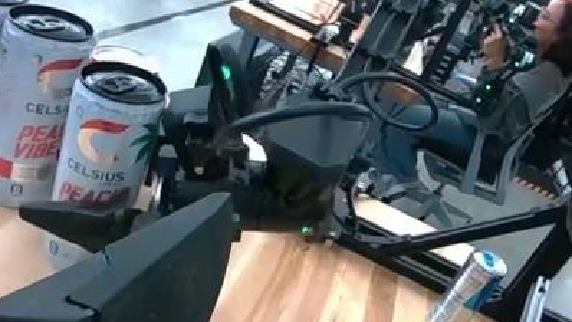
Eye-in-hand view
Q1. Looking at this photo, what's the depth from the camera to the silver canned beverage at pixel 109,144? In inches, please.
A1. around 12.2 inches

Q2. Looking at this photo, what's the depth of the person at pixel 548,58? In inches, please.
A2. around 69.3 inches

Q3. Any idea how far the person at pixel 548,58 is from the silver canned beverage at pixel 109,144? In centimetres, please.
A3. around 173.9 centimetres

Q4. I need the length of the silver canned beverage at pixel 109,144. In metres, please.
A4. around 0.099 metres

